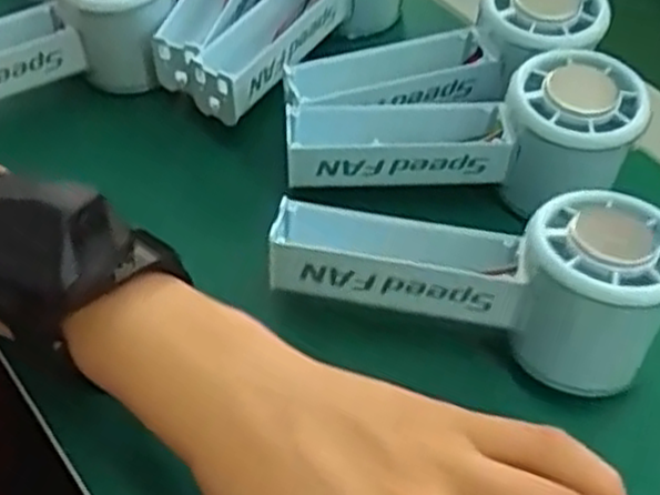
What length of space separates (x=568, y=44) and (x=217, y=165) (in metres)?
0.172

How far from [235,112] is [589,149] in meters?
0.159

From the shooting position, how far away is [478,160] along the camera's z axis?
1.201ft

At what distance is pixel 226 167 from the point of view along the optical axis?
40.8 cm

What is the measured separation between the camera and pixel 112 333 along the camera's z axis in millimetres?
269

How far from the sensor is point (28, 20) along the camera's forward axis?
417 millimetres

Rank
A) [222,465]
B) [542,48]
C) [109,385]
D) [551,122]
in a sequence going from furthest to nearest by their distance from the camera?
[542,48] > [551,122] > [109,385] > [222,465]

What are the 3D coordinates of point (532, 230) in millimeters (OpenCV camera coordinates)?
(75, -6, 314)

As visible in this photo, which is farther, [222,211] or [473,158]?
[222,211]

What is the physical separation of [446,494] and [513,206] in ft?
0.620

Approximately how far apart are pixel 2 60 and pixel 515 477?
30.6 centimetres

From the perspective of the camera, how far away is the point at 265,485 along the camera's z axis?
9.26 inches

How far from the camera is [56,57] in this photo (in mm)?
406

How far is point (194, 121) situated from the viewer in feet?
1.372

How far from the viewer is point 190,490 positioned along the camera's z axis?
30.7 cm

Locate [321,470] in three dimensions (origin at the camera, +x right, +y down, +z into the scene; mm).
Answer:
(-2, 61, 230)

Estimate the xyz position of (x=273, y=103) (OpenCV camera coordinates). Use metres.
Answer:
(-0.027, -0.069, 0.403)

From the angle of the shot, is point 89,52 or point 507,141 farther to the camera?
point 89,52

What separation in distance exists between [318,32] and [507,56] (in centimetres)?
10.0

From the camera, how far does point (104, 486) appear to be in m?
0.306

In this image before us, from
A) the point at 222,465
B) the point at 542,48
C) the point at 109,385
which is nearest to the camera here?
the point at 222,465

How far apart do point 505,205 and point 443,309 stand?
8.2cm

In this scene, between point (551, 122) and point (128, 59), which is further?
point (128, 59)
